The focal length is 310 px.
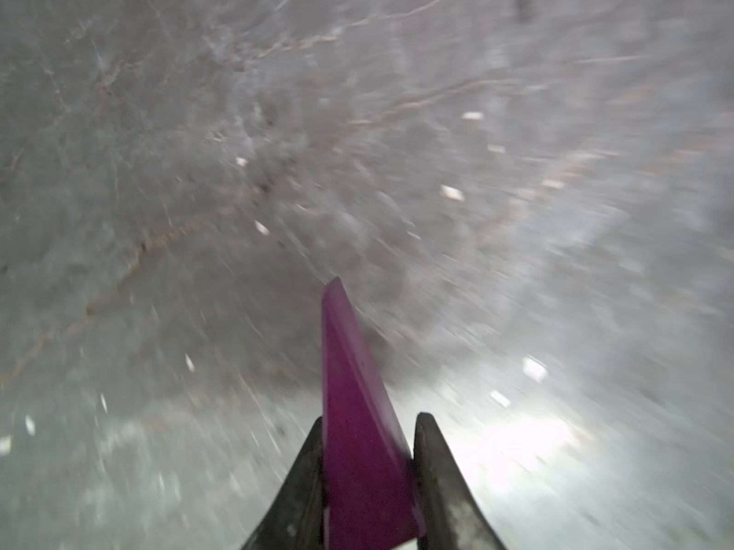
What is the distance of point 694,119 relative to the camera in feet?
0.334

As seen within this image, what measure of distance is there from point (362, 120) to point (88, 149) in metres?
0.102

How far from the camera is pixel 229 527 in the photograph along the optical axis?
0.127 meters

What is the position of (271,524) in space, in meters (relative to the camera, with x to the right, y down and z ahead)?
(-0.019, 0.047, 0.064)

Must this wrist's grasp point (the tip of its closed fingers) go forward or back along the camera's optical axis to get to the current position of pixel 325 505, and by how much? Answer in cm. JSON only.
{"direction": "back", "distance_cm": 2.4}

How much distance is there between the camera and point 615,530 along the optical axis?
11.8cm

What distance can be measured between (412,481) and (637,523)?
0.359 ft

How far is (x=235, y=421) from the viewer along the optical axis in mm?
122

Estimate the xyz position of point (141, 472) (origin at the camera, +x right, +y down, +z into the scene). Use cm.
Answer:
(-8.9, 7.3, 12.7)

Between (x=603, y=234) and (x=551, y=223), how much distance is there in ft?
0.062

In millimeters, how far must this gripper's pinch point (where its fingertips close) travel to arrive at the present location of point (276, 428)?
45

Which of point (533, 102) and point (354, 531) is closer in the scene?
point (354, 531)

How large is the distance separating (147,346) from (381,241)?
0.319 feet

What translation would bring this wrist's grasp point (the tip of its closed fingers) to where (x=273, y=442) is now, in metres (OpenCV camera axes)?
(-0.039, 0.014, 0.025)

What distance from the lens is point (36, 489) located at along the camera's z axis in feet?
0.428

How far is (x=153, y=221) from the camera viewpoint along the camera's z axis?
116 mm

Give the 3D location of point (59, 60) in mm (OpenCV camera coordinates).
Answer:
(-112, -73, 112)

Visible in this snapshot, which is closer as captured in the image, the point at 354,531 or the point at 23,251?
the point at 354,531

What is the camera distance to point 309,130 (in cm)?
10.9

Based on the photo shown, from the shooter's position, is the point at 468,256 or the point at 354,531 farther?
the point at 468,256

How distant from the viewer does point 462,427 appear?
4.62 inches

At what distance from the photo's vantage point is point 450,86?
105 millimetres

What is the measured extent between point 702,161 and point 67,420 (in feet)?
0.832

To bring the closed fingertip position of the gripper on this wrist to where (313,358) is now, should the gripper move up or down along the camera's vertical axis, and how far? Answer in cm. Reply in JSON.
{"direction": "up", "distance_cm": 1.8}

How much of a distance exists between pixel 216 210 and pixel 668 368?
0.175m
